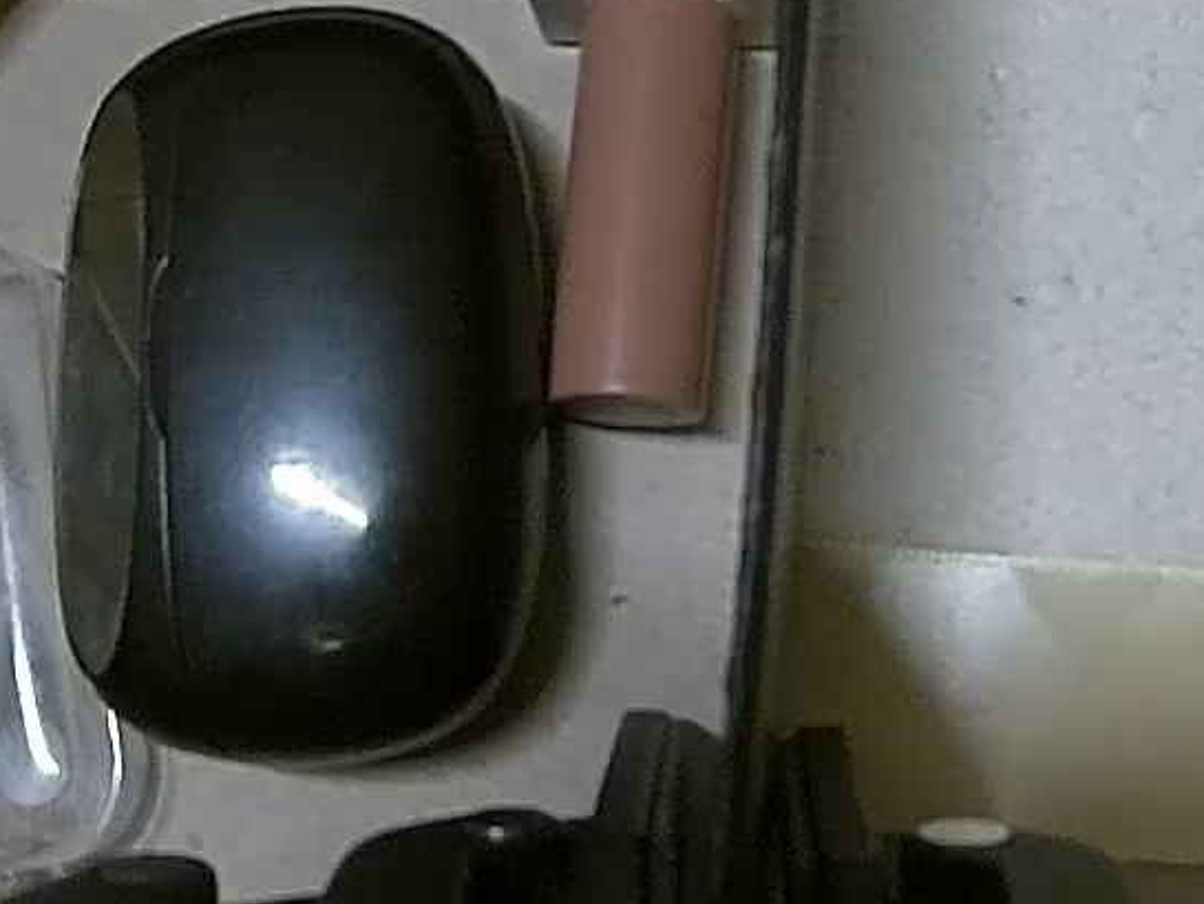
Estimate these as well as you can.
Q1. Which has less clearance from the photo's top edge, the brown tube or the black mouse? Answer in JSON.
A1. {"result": "the brown tube"}

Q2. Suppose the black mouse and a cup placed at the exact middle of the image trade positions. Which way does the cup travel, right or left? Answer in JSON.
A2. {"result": "left"}

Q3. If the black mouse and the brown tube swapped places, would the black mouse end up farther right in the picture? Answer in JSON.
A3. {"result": "yes"}

